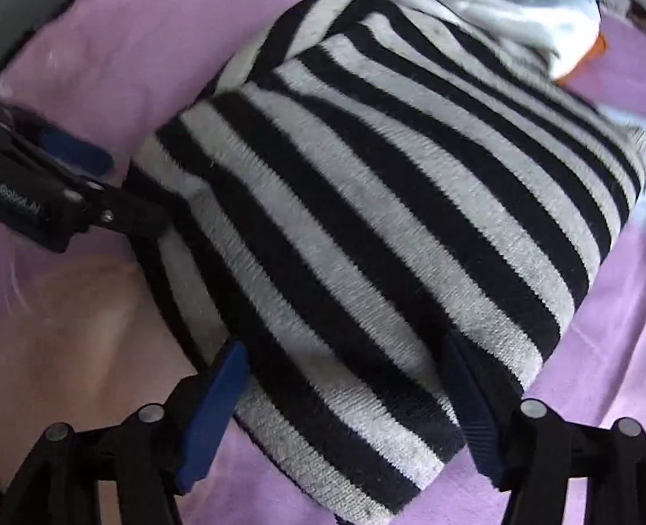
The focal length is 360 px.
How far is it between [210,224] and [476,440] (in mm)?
130

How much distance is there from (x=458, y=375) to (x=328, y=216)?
0.251 ft

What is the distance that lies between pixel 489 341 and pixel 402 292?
0.119 ft

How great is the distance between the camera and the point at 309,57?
178mm

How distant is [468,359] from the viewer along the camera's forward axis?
9.4cm

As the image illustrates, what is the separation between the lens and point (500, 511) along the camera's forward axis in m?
0.121

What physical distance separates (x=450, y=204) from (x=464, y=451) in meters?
0.110

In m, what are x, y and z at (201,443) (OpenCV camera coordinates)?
(-0.030, 0.044, 0.076)

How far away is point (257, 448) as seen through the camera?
14.2 centimetres

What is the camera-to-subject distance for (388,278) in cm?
12.6

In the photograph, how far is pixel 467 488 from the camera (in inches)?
5.09

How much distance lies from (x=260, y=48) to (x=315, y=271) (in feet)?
0.471

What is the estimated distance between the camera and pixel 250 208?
0.478ft

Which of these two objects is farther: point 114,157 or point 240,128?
point 114,157

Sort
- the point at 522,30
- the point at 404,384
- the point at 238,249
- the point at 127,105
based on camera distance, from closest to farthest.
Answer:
1. the point at 404,384
2. the point at 238,249
3. the point at 522,30
4. the point at 127,105

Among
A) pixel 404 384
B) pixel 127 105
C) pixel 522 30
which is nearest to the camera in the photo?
pixel 404 384

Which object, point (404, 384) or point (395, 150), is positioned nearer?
point (404, 384)

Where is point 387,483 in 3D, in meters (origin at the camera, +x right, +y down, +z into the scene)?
(0.022, 0.079, 0.107)

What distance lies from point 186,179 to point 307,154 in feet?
0.201

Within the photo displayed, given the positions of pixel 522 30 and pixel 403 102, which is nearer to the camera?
pixel 403 102

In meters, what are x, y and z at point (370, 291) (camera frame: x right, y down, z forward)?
(0.017, 0.010, 0.126)

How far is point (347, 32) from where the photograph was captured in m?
0.182

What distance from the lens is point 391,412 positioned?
0.112 m
